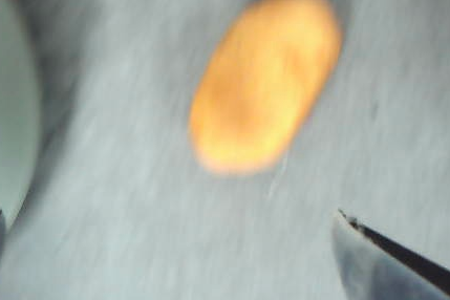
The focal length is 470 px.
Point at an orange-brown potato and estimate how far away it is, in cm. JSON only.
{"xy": [271, 65], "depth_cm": 21.3}
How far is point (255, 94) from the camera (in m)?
0.21
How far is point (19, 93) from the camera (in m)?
0.26
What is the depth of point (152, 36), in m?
0.29
